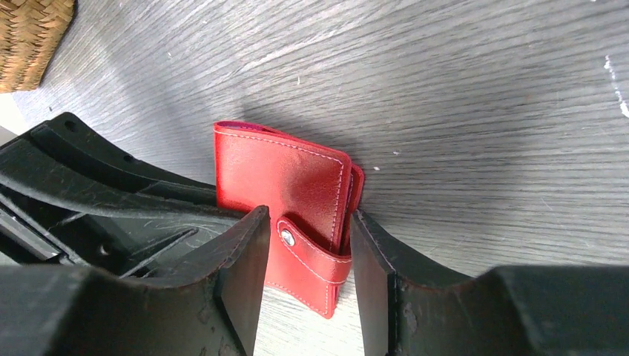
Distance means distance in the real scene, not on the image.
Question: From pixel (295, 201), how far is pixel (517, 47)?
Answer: 10.3 cm

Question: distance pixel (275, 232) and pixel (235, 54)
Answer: 9.2 cm

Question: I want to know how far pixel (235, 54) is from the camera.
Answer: 16.0 cm

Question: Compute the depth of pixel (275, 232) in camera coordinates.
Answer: 16.6 cm

